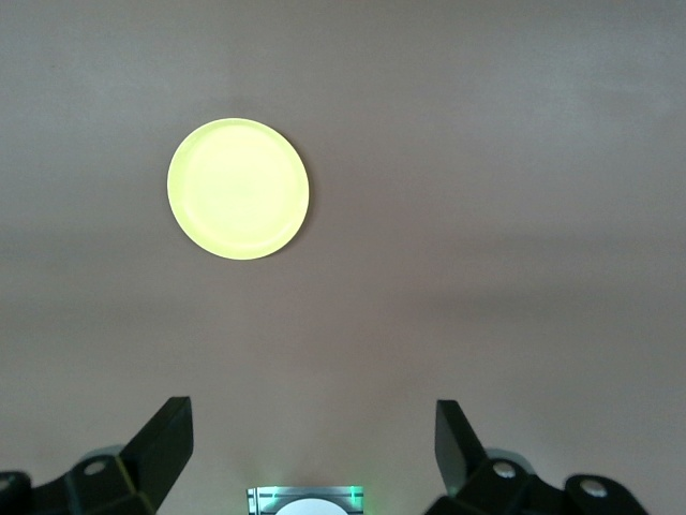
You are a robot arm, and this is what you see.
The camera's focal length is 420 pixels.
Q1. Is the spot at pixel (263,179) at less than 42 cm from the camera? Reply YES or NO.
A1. NO

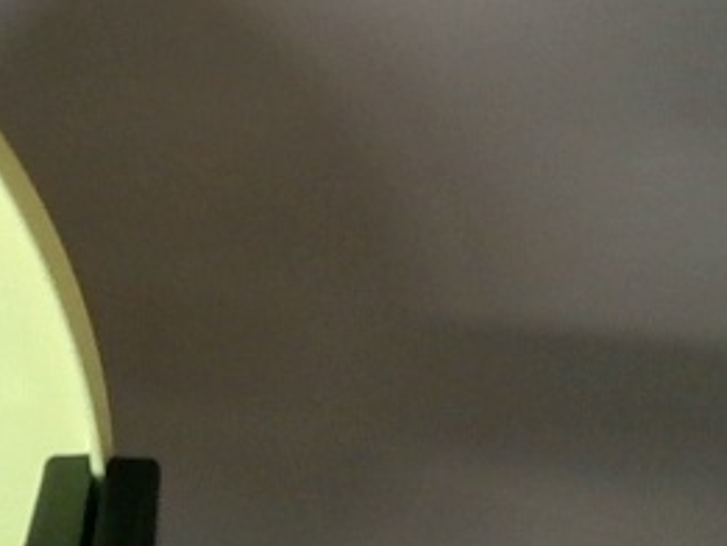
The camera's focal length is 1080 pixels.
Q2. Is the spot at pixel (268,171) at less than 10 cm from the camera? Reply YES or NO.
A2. NO

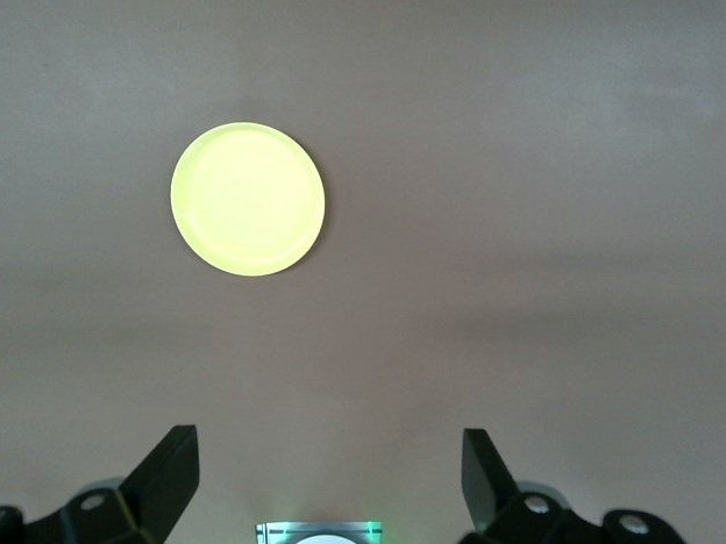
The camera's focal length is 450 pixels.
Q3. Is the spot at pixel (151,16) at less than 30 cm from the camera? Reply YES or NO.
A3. NO

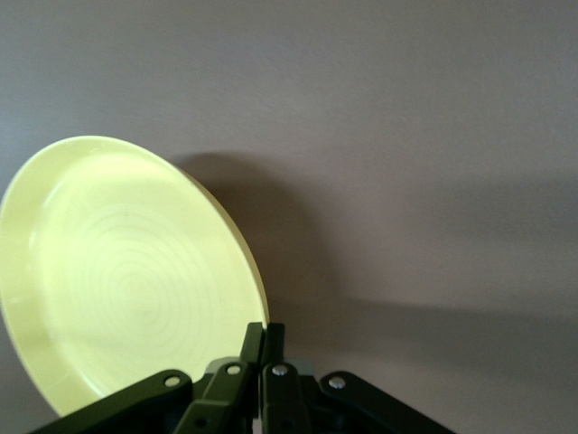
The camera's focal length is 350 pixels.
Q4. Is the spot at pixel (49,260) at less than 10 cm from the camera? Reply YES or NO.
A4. NO

